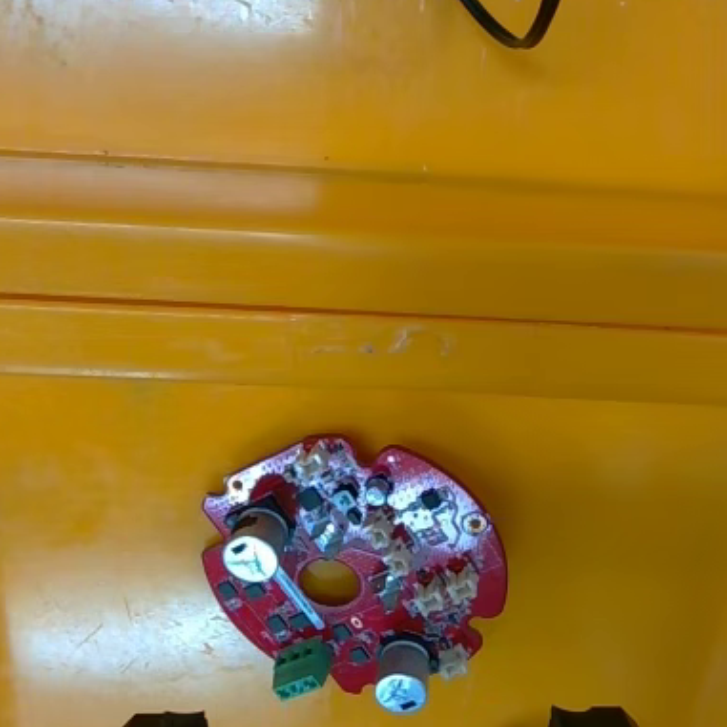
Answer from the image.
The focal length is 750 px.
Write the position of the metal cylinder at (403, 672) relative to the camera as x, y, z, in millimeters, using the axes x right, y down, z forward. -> 6, 87, 221
